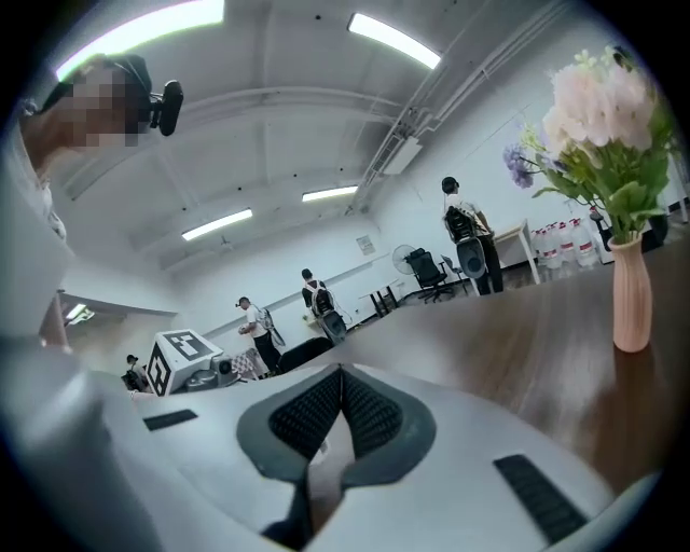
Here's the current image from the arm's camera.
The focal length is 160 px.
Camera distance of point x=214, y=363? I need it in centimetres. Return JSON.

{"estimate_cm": 14.8}

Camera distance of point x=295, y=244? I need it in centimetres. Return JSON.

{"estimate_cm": 376.8}

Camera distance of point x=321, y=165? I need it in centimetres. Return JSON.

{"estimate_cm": 274.0}

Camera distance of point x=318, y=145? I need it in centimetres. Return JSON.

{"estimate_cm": 225.1}

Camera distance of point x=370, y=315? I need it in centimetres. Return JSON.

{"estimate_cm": 403.7}

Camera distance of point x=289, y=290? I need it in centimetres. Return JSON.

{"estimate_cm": 354.3}

